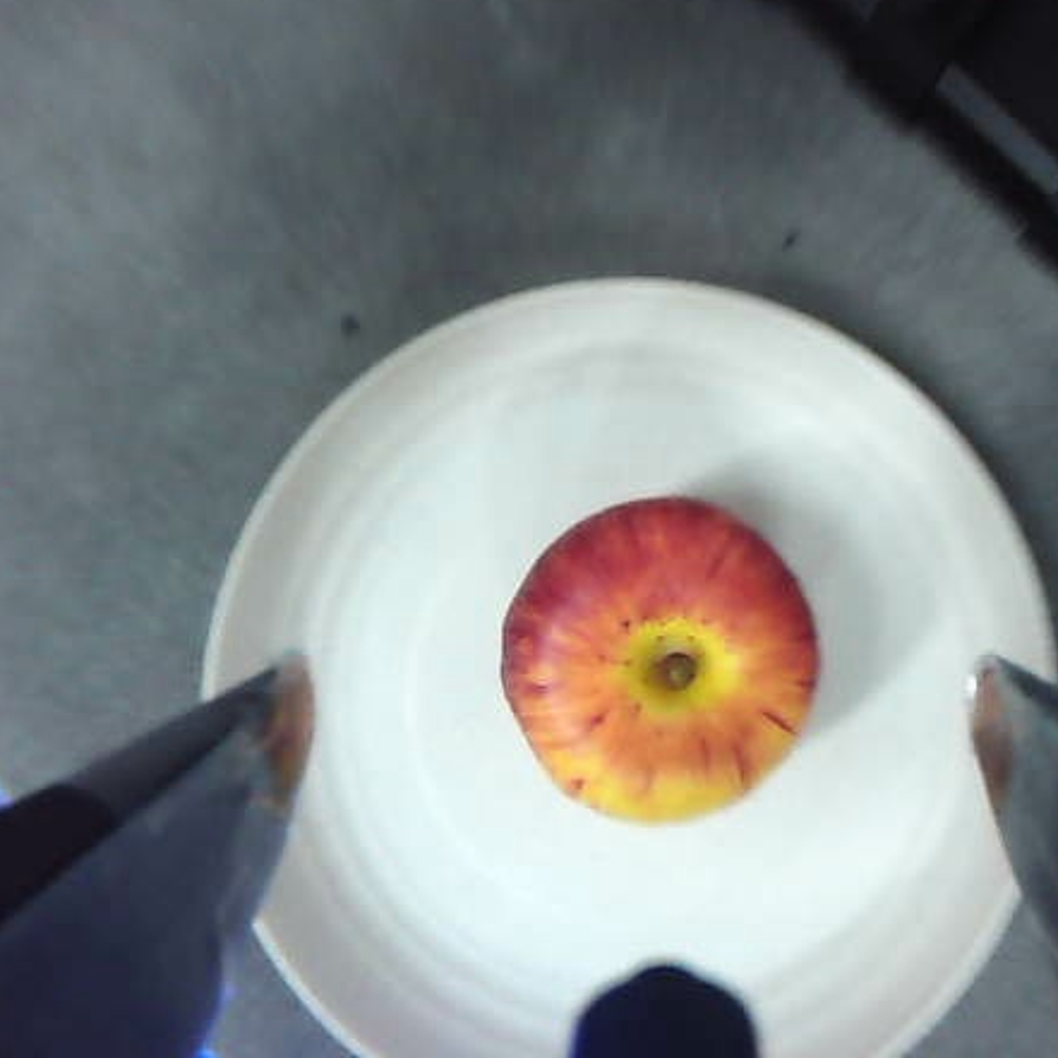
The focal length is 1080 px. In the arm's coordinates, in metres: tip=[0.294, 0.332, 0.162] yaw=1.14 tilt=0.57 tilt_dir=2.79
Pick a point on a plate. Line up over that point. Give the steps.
Plate: pixel (416, 519)
Where the gripper would land: (661, 689)
Offset right in the picture ≈ -0.064 m
Offset up in the picture ≈ 0.042 m
Picture right, in the arm's axes = (cos(yaw), sin(yaw)) = (cos(1.14), sin(1.14)) = (0.418, 0.909)
Picture up, in the arm's axes = (-sin(yaw), cos(yaw)) = (-0.909, 0.418)
Move = offset right · picture right + offset up · picture up = -0.064 · (0.418, 0.909) + 0.042 · (-0.909, 0.418) = (-0.065, -0.041) m
Target = tip + move = (0.294, 0.332) + (-0.065, -0.041) = (0.229, 0.291) m
Length of the move = √((-0.065)² + (-0.041)²) = 0.077 m
Already lined up (within 0.02 m)? 0.077 ≥ 0.02, so no
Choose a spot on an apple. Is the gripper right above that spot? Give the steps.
Apple: pixel (658, 658)
Where the gripper would land: (661, 689)
Offset right in the picture ≈ -0.001 m
Offset up in the picture ≈ 0.006 m
Picture right, in the arm's axes = (cos(yaw), sin(yaw)) = (cos(1.14), sin(1.14)) = (0.418, 0.909)
Picture up, in the arm's axes = (-sin(yaw), cos(yaw)) = (-0.909, 0.418)
Move = offset right · picture right + offset up · picture up = -0.001 · (0.418, 0.909) + 0.006 · (-0.909, 0.418) = (-0.006, 0.002) m
Target = tip + move = (0.294, 0.332) + (-0.006, 0.002) = (0.288, 0.334) m
Length of the move = √((-0.006)² + 0.002²) = 0.006 m
Lined up (within 0.02 m)? 0.006 < 0.02, so yes
